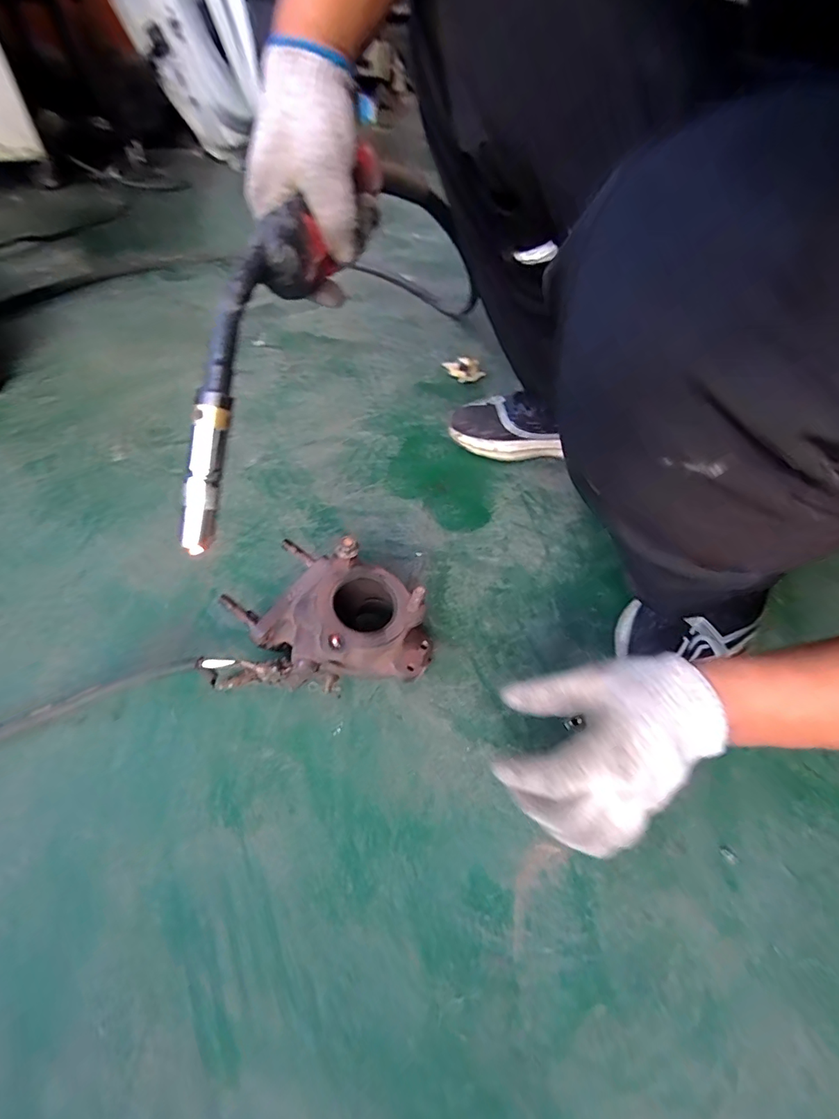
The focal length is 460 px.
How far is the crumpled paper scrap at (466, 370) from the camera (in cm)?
82.5
